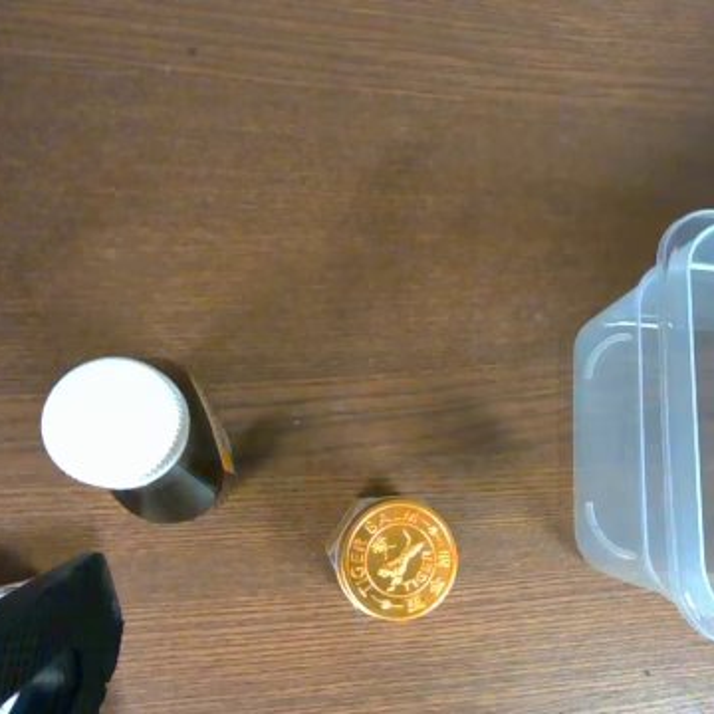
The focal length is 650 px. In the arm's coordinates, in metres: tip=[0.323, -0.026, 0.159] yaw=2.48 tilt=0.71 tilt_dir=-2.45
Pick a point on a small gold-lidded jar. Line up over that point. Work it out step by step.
Small gold-lidded jar: pixel (389, 548)
Going straight down, the gripper lands at: (360, 546)
Error right in the image ≈ 0.009 m
Error up in the image ≈ 0.000 m
Image right, in the arm's axes = (cos(yaw), sin(yaw)) = (cos(2.48), sin(2.48)) = (-0.789, 0.614)
Image up, in the arm's axes = (-sin(yaw), cos(yaw)) = (-0.614, -0.789)
Move = error right × image right + error up × image up = 0.009 × (-0.789, 0.614) + 0.000 × (-0.614, -0.789) = (-0.007, 0.006) m
Target = tip + move = (0.323, -0.026) + (-0.007, 0.006) = (0.316, -0.020) m
Distance to move = √((-0.007)² + 0.006²) = 0.009 m
Lined up before the move (within 0.02 m)? 0.009 < 0.02, so yes
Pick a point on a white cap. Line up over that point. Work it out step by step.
White cap: pixel (118, 415)
Going straight down, the gripper lands at: (360, 546)
Error right in the image ≈ -0.062 m
Error up in the image ≈ 0.031 m
Image right, in the arm's axes = (cos(yaw), sin(yaw)) = (cos(2.48), sin(2.48)) = (-0.789, 0.614)
Image up, in the arm's axes = (-sin(yaw), cos(yaw)) = (-0.614, -0.789)
Move = error right × image right + error up × image up = -0.062 × (-0.789, 0.614) + 0.031 × (-0.614, -0.789) = (0.030, -0.063) m
Target = tip + move = (0.323, -0.026) + (0.030, -0.063) = (0.353, -0.089) m
Distance to move = √(0.030² + (-0.063)²) = 0.070 m
Lined up before the move (within 0.02 m)? 0.070 ≥ 0.02, so no
